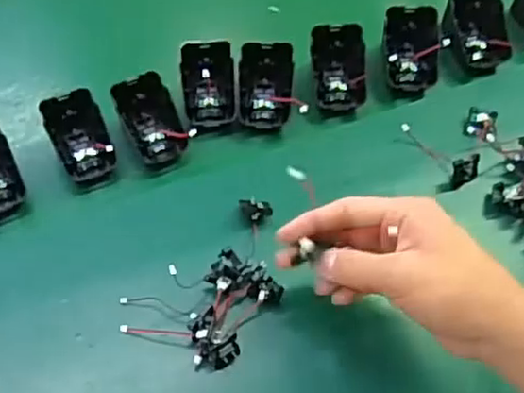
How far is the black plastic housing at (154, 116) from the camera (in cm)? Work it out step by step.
Opposite edges: (133, 78), (172, 166)
True size ≈ 7.6 cm
Size in pixels = √((172 − 133)² + (166 − 78)²) = 96 px
Focal length ≈ 660 px
Depth = focal length × true size ÷ size in pixels = 660 × 7.6 ÷ 96 = 52.2 cm
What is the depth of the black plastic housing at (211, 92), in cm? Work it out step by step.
Opposite edges: (206, 42), (210, 132)
True size ≈ 7.4 cm
Size in pixels = √((210 − 206)² + (132 − 42)²) = 90 px
Depth = focal length × true size ÷ size in pixels = 660 × 7.4 ÷ 90 = 54.3 cm
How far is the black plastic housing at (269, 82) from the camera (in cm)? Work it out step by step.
Opposite edges: (266, 43), (266, 133)
True size ≈ 7.3 cm
Size in pixels = 133 − 43 = 90 px
Depth = focal length × true size ÷ size in pixels = 660 × 7.3 ÷ 90 = 53.5 cm
